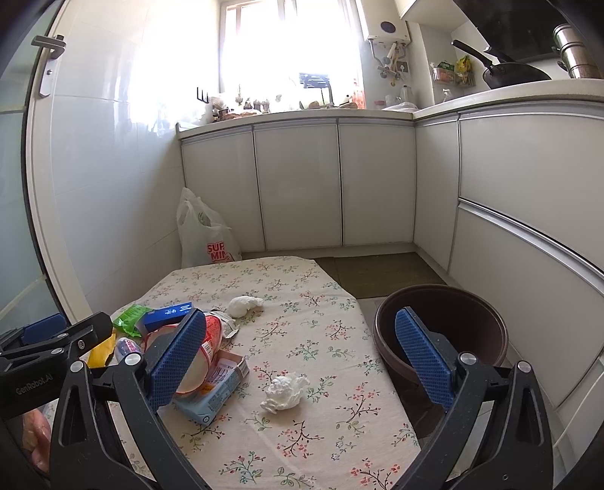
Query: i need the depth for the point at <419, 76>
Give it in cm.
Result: 115.0 cm
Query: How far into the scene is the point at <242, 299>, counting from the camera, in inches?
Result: 17.7 in
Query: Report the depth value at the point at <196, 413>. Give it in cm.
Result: 20.6 cm
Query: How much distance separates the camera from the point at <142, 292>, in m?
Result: 0.729 m
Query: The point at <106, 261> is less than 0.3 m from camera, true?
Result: No
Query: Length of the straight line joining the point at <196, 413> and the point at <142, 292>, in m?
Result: 0.711 m
